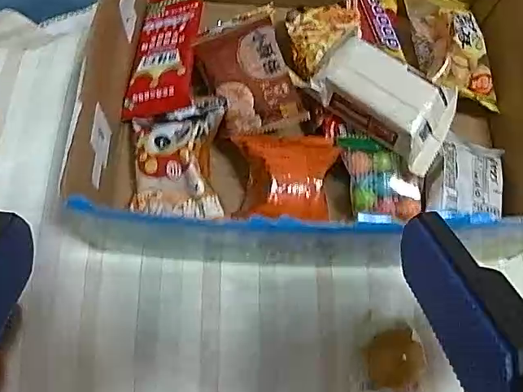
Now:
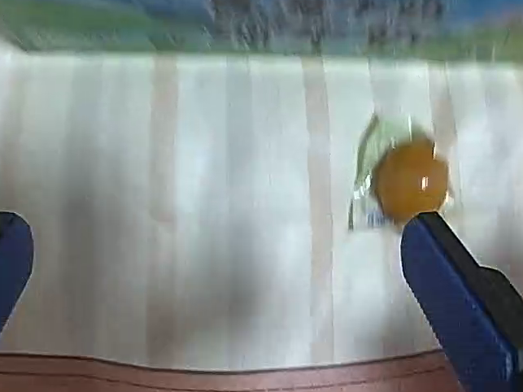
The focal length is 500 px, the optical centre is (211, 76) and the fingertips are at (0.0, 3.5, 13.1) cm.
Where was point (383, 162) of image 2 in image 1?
[373, 344]
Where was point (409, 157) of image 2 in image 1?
[393, 339]
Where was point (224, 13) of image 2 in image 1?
[264, 248]
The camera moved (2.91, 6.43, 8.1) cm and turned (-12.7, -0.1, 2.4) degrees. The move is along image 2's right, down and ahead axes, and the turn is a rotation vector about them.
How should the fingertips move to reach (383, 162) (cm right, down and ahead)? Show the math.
In image 1: (373, 344)
Lens distortion: too large to triangulate
Depth by eye ≈ 23.8 cm
Right of the camera ≈ 8.6 cm
Down from the camera ≈ 4.3 cm
From the fingertips = (right, down, depth) − fingertips = (8.6, 4.3, 23.8) − (0.0, 3.5, 13.1) = (8.6, 0.8, 10.7) cm
Between the fingers? no
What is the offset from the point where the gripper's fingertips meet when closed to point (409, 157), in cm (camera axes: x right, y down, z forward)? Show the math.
In image 1: (393, 339)
Lens distortion: too large to triangulate
Depth by eye ≈ 23.1 cm
Right of the camera ≈ 9.8 cm
Down from the camera ≈ 4.0 cm
From the fingertips = (right, down, depth) − fingertips = (9.8, 4.0, 23.1) − (0.0, 3.5, 13.1) = (9.8, 0.5, 10.0) cm
Between the fingers? no
